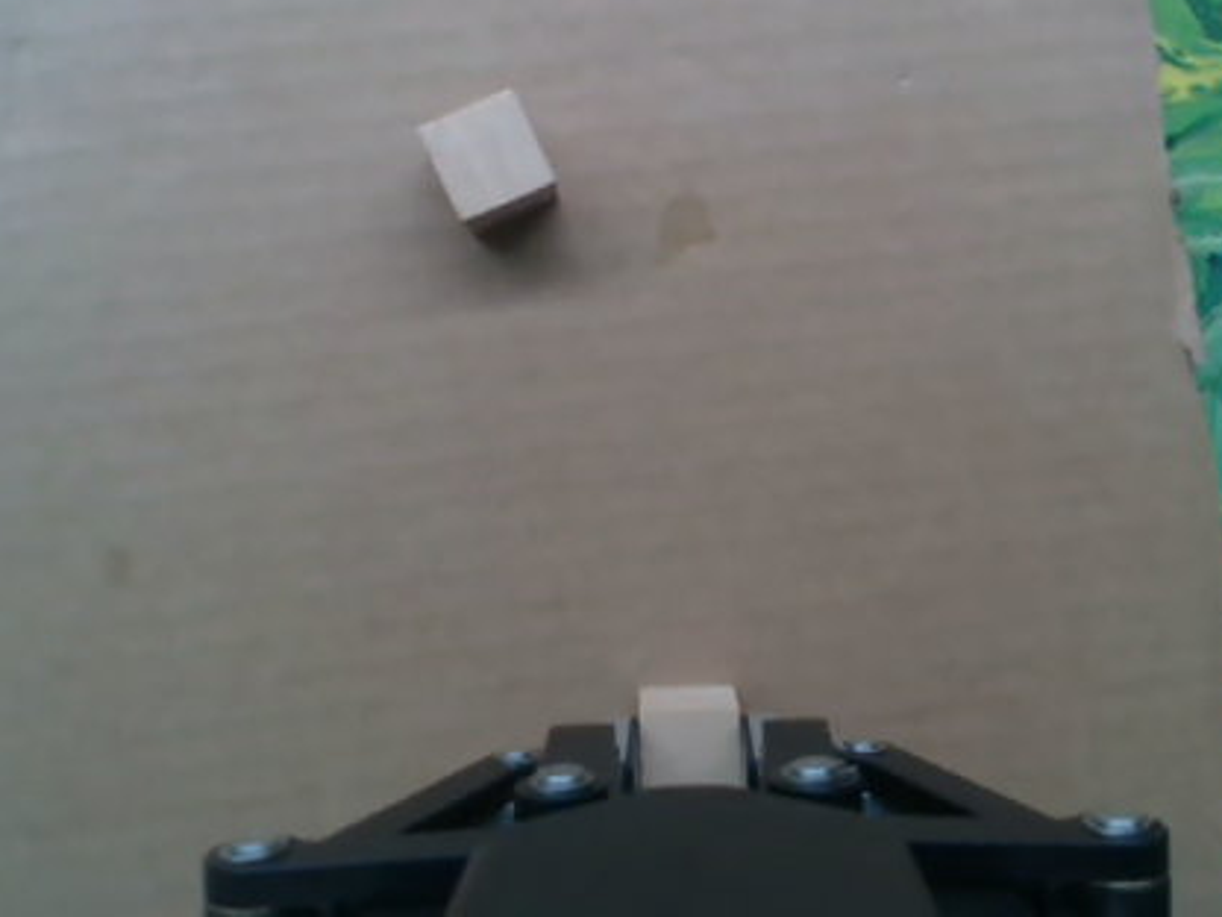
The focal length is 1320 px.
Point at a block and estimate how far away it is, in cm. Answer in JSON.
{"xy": [483, 142], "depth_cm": 24.9}
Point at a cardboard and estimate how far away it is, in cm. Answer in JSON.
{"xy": [286, 486], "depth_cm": 26.5}
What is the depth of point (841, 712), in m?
0.273
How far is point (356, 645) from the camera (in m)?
0.265
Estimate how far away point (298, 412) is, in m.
0.265
